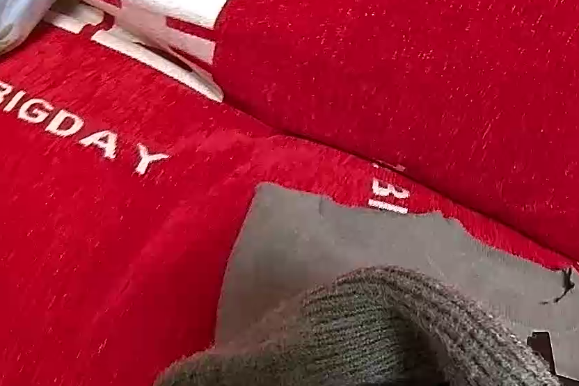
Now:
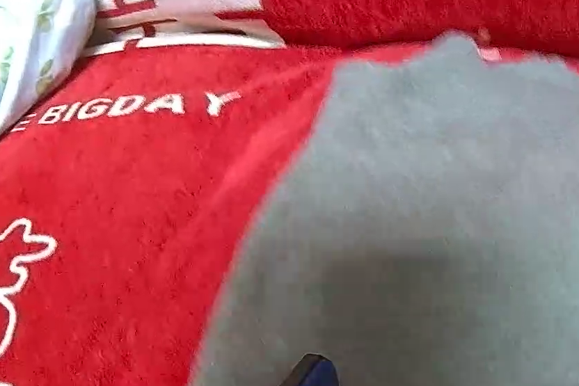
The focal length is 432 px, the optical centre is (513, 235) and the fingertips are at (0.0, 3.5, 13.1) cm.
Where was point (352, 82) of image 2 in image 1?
[271, 204]
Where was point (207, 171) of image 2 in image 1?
[126, 245]
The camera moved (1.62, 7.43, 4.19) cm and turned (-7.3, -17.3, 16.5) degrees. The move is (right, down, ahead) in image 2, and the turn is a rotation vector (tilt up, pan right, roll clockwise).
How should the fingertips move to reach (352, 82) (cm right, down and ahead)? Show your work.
Same point in image 1: (271, 204)
Lens distortion: too large to triangulate
Depth: about 22.2 cm
Right of the camera: about -9.2 cm
Down from the camera: about -8.7 cm
From the fingertips = (right, down, depth) - fingertips = (-9.2, -8.7, 22.2) - (0.0, 3.5, 13.1) = (-9.2, -12.2, 9.1) cm
Between the fingers? no
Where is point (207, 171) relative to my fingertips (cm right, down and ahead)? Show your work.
Same point in image 1: (126, 245)
Lens distortion: too large to triangulate
Depth: about 20.4 cm
Right of the camera: about -18.0 cm
Down from the camera: about -3.7 cm
From the fingertips = (right, down, depth) - fingertips = (-18.0, -3.7, 20.4) - (0.0, 3.5, 13.1) = (-18.0, -7.2, 7.3) cm
Between the fingers? no
